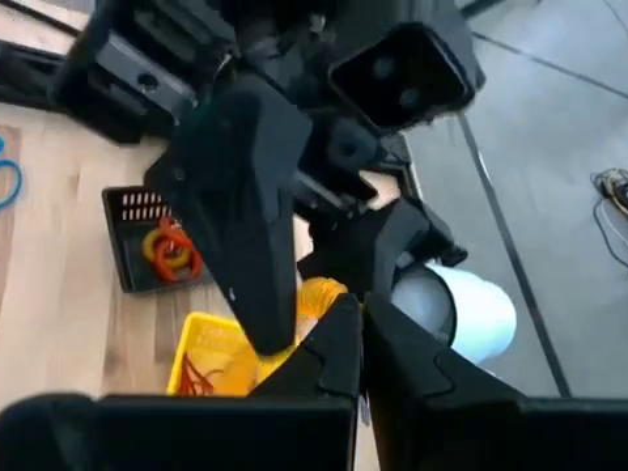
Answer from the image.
1. Depth reading at point 152,39?
(1) 20.6 centimeters
(2) 14.0 centimeters
(2)
2. Depth reading at point 500,253?
(1) 106.1 centimeters
(2) 220.3 centimeters
(2)
3. Depth reading at point 41,296?
(1) 174.6 centimeters
(2) 65.2 centimeters
(3) 39.9 centimeters
(4) 106.7 centimeters
(3)
4. Depth reading at point 92,258?
(1) 43.4 centimeters
(2) 63.2 centimeters
(1)
5. Depth reading at point 593,60?
(1) 392.7 centimeters
(2) 76.6 centimeters
(3) 132.0 centimeters
(4) 227.7 centimeters
(1)
6. Depth reading at point 346,170?
(1) 19.0 centimeters
(2) 38.8 centimeters
(1)
7. What is the distance between the camera and point 423,151?
(1) 114.7 centimeters
(2) 478.4 centimeters
(3) 976.8 centimeters
(4) 234.3 centimeters
(4)
